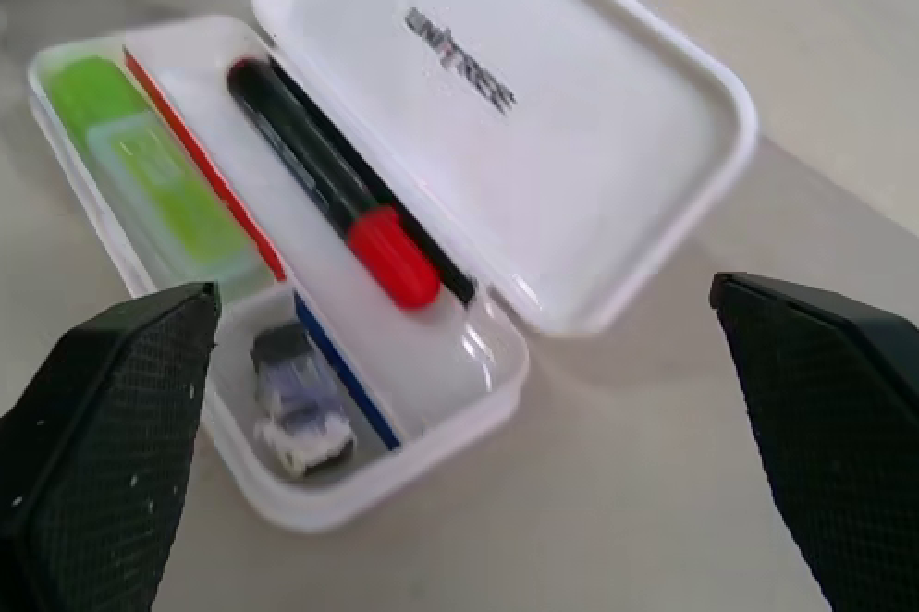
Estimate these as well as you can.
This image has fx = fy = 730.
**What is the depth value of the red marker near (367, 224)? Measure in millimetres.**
Somewhere near 230mm.

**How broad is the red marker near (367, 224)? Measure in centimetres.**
My estimate is 1.6cm.

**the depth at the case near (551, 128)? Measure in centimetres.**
It's 20.8cm away.

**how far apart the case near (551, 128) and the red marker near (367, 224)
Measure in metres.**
Somewhere around 0.064m.

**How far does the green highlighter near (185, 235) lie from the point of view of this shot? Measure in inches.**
Its depth is about 8.5in.

